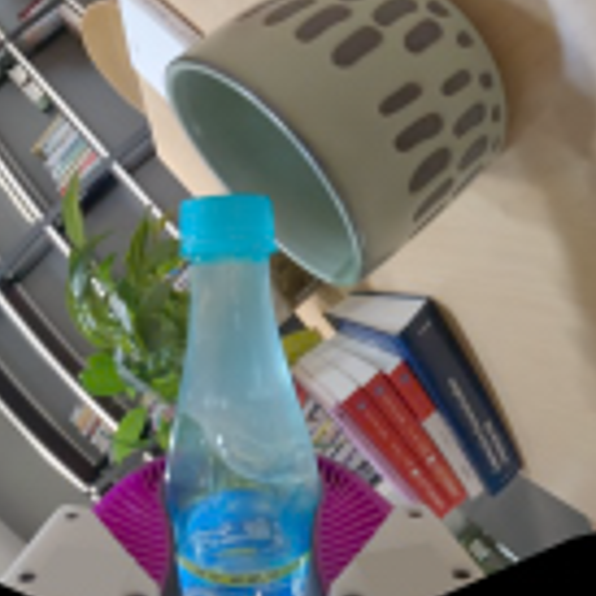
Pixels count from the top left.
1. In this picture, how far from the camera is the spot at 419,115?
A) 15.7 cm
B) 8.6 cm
B) 8.6 cm
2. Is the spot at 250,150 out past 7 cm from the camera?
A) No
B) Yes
B) Yes
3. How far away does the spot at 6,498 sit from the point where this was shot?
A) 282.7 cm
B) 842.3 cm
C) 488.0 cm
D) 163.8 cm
D) 163.8 cm
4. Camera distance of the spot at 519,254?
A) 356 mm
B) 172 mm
B) 172 mm
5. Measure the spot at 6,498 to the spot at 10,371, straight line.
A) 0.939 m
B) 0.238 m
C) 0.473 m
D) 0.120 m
A) 0.939 m
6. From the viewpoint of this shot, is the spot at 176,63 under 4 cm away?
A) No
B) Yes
A) No
